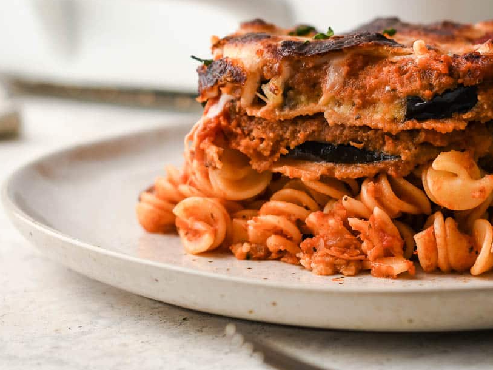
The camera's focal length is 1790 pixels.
[request] Can u tell how long the dark purple eggplant skin at column 338, row 153 is
[reply] Around 2.9 cm.
[request] What depth does the camera see the dark purple eggplant skin at column 338, row 153 at?
[reply] Around 47.7 cm.
[request] I'd like the distance from the camera to the breaded eggplant slice at column 381, row 73.
[reply] Around 47.3 cm.
